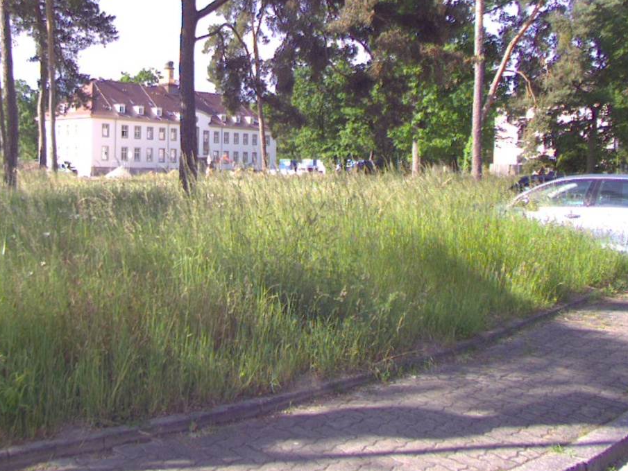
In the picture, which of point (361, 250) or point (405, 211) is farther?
point (405, 211)

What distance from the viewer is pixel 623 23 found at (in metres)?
66.3

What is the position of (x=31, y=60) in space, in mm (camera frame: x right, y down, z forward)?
(-22814, -13627, 52169)

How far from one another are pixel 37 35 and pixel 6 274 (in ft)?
151

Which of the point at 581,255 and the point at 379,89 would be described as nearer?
the point at 581,255

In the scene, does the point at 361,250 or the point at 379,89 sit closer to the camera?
the point at 361,250

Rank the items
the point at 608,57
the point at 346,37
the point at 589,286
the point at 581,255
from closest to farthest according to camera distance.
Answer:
the point at 589,286 < the point at 581,255 < the point at 346,37 < the point at 608,57

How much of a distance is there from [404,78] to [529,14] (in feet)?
159

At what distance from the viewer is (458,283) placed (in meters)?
7.07

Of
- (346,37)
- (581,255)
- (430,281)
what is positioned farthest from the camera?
(346,37)

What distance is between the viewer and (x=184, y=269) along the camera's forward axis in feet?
15.8

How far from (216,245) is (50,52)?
46.1m

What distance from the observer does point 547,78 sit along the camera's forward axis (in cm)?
5928

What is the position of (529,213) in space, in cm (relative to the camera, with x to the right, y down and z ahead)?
(242, -27, 860)

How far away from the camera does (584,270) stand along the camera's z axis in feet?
27.6

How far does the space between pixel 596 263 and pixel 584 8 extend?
52566 millimetres

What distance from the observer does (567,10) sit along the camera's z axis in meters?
59.4

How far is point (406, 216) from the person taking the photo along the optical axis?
755 cm

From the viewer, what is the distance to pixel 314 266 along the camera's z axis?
6.16m

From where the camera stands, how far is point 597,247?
9044mm

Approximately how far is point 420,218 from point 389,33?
5840mm

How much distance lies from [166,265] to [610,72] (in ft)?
239

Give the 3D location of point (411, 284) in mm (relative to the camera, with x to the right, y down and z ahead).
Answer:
(844, 408, 6565)
